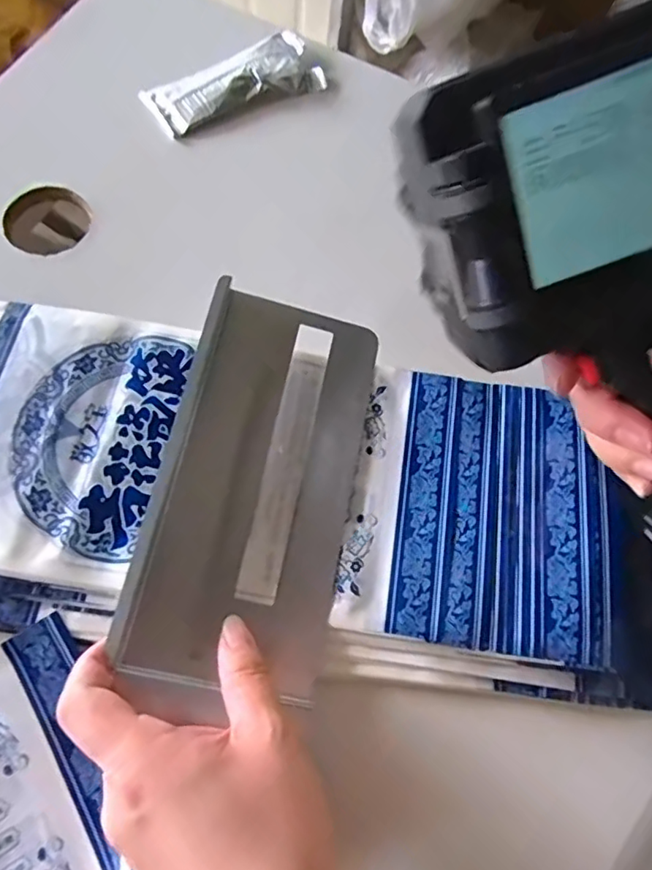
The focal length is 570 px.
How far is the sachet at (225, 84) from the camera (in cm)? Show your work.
Opposite edges: (148, 109), (325, 50)
Actual size ~ 14.2 cm
Size in pixels = sqrt((325 - 148)**2 + (109 - 50)**2) = 187 px
Distance from the camera = focal length * actual size / size in pixels = 570 * 14.2 / 187 = 43.3 cm
